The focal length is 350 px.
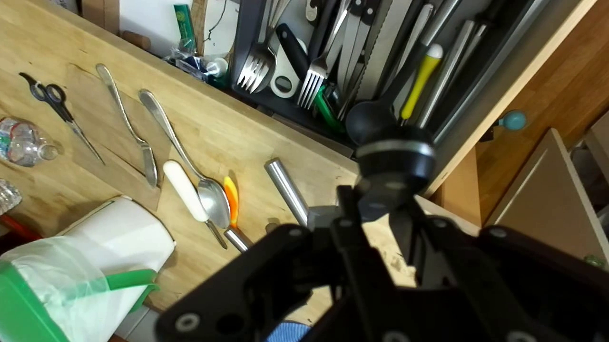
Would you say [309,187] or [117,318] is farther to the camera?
[117,318]

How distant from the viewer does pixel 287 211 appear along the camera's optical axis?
50.0 cm

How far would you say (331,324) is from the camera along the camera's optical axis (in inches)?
3.29

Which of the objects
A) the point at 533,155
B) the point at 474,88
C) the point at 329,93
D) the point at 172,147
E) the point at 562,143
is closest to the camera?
the point at 474,88

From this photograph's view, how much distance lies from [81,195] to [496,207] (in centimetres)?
136.6

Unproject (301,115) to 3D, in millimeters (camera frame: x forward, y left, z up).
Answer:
(576, 8, 94)

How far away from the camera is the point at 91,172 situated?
1.983 ft

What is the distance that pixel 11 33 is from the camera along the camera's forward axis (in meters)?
0.482

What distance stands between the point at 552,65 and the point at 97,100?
1.194 metres

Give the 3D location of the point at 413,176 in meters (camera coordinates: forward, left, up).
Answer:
(0.134, -0.041, -0.002)

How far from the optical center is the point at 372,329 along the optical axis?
0.071 metres

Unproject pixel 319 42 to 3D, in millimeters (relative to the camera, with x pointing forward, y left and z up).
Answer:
(522, -19, 194)

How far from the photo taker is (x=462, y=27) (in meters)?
0.444

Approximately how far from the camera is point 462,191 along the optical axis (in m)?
0.530

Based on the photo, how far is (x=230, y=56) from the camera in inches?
22.54

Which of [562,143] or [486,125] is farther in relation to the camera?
[562,143]

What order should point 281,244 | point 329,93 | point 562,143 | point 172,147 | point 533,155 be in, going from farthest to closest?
1. point 533,155
2. point 562,143
3. point 329,93
4. point 172,147
5. point 281,244

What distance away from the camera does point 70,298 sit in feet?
1.461

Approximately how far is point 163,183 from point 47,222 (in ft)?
1.396

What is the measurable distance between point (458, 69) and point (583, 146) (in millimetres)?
920

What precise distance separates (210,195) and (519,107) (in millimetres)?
1084

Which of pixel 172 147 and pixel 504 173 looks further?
pixel 504 173

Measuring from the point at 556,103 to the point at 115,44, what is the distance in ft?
4.024
